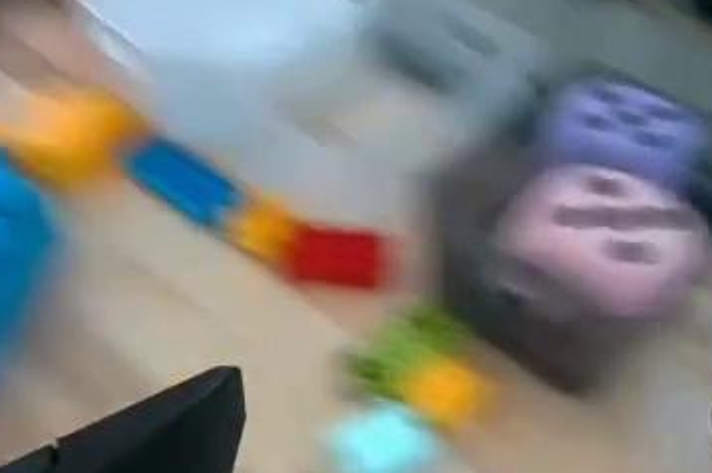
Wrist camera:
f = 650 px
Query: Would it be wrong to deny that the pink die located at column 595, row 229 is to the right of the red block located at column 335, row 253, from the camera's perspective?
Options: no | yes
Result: yes
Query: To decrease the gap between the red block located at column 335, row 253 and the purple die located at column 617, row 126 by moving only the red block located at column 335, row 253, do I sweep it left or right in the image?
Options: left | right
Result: right
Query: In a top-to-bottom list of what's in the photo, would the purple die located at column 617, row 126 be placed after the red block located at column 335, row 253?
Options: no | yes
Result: no
